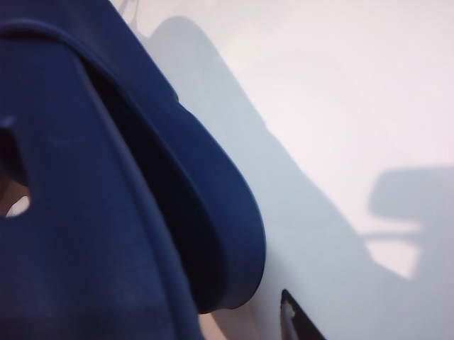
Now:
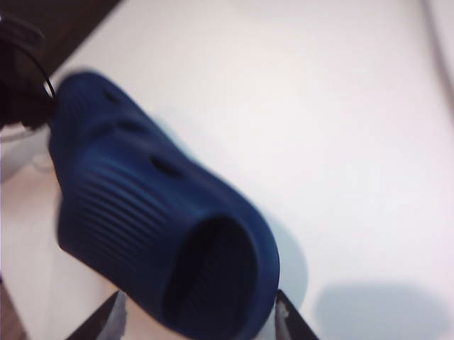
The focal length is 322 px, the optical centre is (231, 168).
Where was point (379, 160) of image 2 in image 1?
out of view
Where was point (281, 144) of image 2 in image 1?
out of view
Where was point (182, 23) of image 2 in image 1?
out of view
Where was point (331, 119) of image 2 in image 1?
out of view
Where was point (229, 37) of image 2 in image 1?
out of view
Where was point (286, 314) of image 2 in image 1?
on the gripper
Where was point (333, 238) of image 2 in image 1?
out of view
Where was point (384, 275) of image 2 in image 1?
out of view
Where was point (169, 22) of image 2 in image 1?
out of view
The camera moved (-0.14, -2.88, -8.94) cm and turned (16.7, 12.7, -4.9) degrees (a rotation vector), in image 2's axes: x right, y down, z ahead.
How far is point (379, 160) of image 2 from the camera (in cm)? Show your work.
Match in image 1: out of view, so can't triangulate
Estimated depth ≈ 29.2 cm
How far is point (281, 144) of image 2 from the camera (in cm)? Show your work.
Match in image 1: out of view, so can't triangulate
Estimated depth ≈ 34.9 cm
